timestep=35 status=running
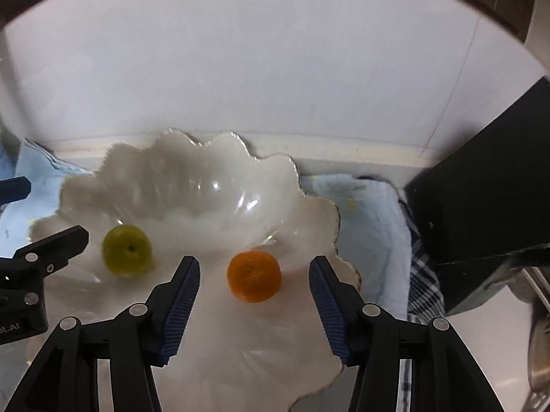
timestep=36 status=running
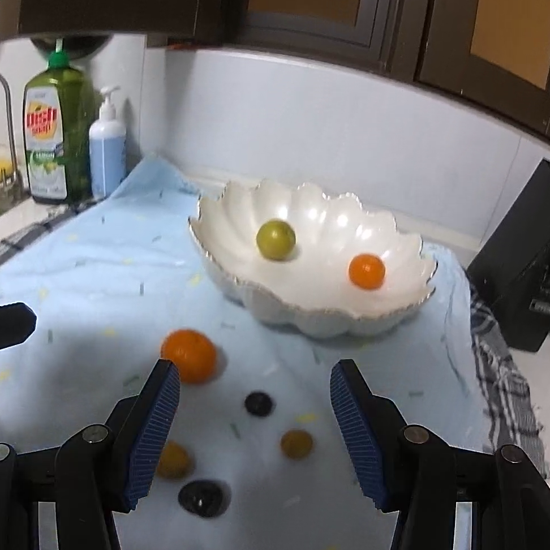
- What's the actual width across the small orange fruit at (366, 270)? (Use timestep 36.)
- 4.5cm, roughly.
